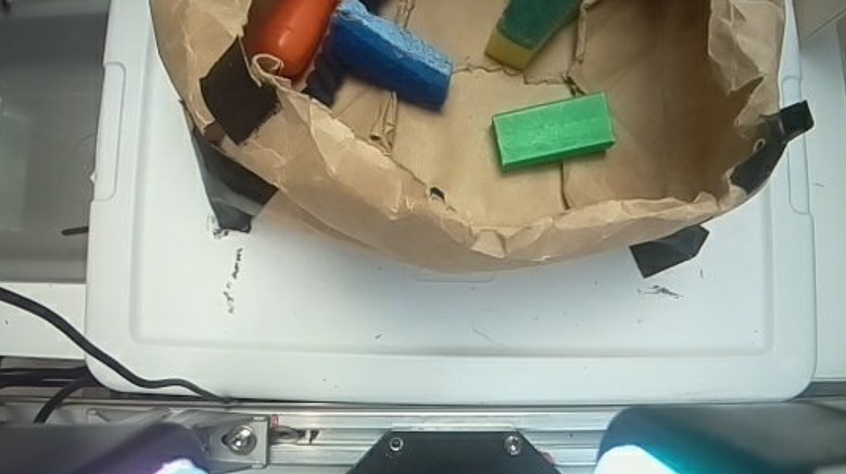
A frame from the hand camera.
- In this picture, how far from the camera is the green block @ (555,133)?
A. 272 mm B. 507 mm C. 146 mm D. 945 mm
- A
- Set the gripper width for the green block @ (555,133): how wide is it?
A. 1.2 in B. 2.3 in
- A
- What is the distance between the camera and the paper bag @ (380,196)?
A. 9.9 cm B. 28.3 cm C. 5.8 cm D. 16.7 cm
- D
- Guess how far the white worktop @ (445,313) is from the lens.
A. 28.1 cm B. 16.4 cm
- A
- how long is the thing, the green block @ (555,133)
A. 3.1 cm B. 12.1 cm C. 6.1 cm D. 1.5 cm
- C
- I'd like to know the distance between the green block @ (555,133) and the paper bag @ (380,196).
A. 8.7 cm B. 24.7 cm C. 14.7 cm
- C
